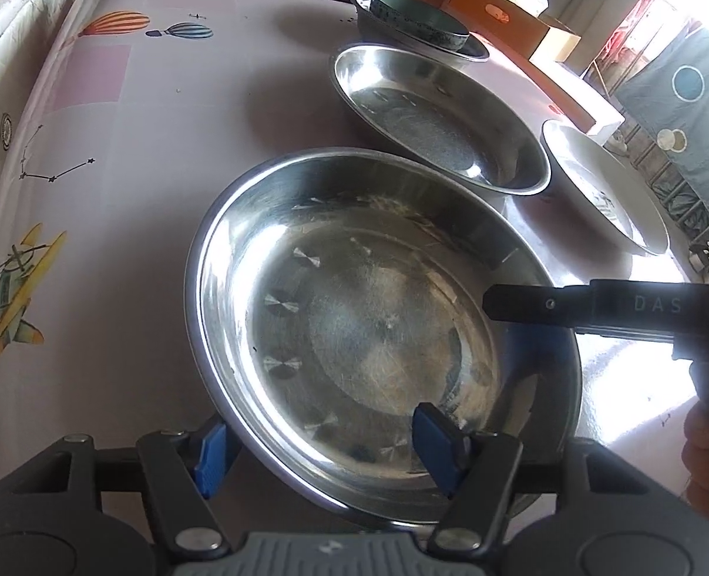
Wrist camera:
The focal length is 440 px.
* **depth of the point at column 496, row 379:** 19.5 cm
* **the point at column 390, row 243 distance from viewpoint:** 21.7 cm
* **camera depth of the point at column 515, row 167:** 34.5 cm
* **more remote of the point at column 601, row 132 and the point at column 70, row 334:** the point at column 601, row 132
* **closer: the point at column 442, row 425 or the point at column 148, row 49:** the point at column 442, row 425
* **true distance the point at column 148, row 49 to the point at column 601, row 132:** 116.3 cm
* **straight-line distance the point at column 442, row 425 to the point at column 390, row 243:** 11.8 cm
